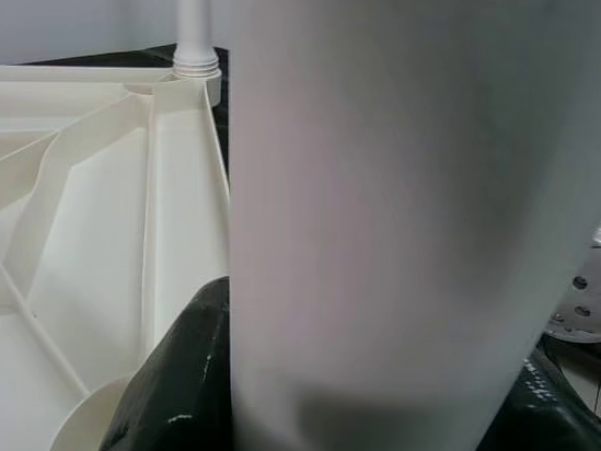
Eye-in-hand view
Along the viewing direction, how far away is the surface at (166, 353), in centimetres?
6.2 centimetres
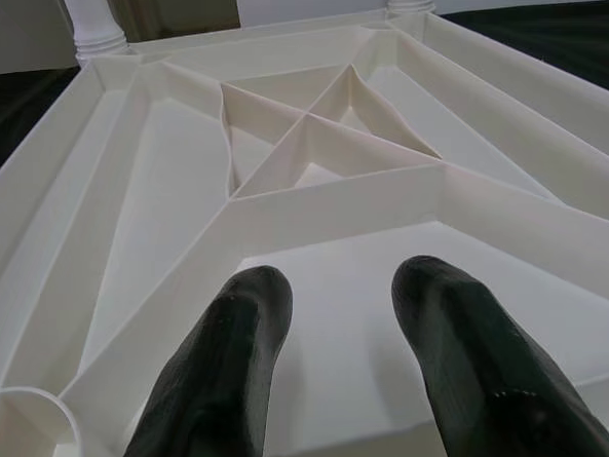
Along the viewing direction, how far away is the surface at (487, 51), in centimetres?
32.0 centimetres
